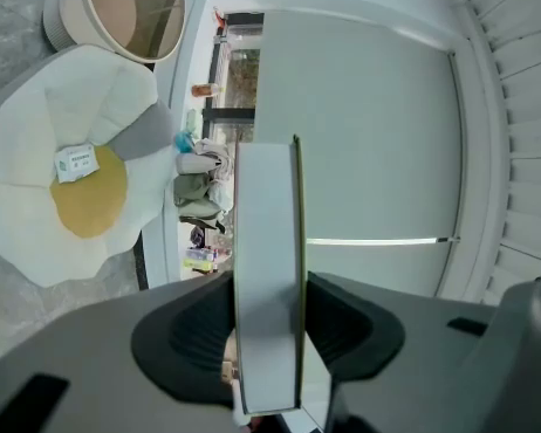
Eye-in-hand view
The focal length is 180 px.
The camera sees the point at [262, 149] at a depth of 9.2cm.
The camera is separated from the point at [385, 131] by 101.5cm.
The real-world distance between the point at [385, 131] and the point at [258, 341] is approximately 139.1cm.
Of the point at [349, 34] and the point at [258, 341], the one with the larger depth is the point at [349, 34].
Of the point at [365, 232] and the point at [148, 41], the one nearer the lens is the point at [148, 41].
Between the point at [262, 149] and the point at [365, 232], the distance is 129.4cm.
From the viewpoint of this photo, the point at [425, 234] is 118.2cm away.
